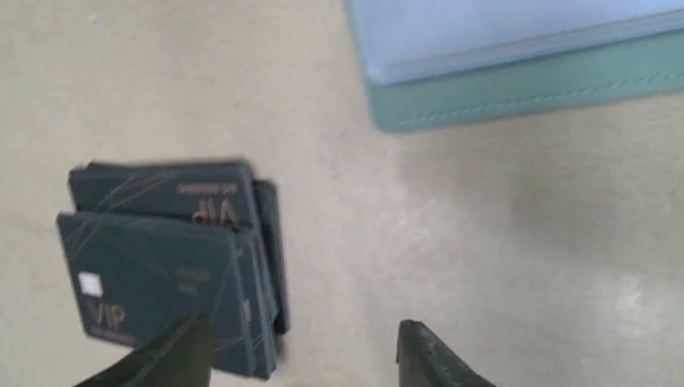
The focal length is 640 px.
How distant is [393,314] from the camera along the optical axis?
199 millimetres

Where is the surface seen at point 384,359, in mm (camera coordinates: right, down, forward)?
(14, 54, 206)

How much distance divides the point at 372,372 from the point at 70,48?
15.4 centimetres

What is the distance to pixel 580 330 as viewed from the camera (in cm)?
17.2

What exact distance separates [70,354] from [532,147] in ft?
0.761

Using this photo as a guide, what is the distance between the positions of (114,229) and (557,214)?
6.10 inches

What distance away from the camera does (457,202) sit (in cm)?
17.8

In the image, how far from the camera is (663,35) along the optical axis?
13.7cm

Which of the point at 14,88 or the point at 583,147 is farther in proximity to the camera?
the point at 14,88

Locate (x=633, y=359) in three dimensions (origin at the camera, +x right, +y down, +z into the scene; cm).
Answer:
(7.7, 4.4, 16.8)

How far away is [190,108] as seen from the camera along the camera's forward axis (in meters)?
0.211

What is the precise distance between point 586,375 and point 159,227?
14.5 cm

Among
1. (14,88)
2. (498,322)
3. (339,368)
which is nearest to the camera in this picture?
(498,322)

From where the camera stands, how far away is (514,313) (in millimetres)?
180

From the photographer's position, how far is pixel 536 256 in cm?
17.2

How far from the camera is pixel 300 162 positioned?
0.648ft

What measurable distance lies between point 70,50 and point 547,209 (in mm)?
171

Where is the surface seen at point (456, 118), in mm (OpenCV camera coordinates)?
(30, -19, 169)

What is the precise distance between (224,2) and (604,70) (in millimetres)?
109

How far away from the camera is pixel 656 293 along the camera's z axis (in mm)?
160

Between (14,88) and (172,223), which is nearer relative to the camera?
(172,223)

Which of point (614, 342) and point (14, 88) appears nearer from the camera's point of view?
point (614, 342)

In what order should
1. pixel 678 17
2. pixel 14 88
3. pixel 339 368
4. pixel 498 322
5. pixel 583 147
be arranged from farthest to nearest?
pixel 14 88, pixel 339 368, pixel 498 322, pixel 583 147, pixel 678 17
